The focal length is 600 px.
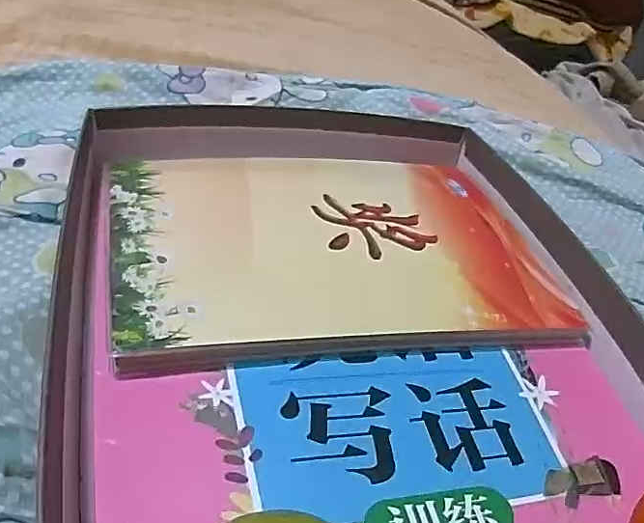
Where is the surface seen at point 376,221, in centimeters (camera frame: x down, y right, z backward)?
(-1.9, 2.5, -28.0)

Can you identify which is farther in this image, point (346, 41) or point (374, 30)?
point (374, 30)

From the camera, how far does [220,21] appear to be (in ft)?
1.960

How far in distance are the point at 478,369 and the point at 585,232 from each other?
17.3 cm

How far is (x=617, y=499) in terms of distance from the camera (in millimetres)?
185

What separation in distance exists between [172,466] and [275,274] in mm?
92

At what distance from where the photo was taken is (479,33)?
851 millimetres

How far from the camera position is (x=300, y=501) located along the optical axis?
0.164 m

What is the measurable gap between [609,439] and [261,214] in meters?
0.175

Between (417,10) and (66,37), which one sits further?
(417,10)

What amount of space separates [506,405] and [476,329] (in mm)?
33

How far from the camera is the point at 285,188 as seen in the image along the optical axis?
0.290 meters

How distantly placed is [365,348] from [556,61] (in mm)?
1558

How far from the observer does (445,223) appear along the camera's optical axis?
0.965 feet

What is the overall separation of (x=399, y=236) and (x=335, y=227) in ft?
0.096

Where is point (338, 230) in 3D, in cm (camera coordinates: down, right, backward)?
(-1.4, 0.7, -26.8)

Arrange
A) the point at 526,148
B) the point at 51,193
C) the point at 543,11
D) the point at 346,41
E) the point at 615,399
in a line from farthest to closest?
the point at 543,11 > the point at 346,41 > the point at 526,148 > the point at 51,193 > the point at 615,399

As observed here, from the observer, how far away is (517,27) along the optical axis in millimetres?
1459

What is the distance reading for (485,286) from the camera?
25.7 cm

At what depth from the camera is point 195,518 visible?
0.152 metres

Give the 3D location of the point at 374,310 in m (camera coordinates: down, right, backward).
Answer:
(0.018, 0.020, -0.228)

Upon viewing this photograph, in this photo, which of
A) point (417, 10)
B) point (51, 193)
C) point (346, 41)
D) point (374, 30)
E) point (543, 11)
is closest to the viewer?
point (51, 193)

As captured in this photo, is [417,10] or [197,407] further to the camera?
[417,10]
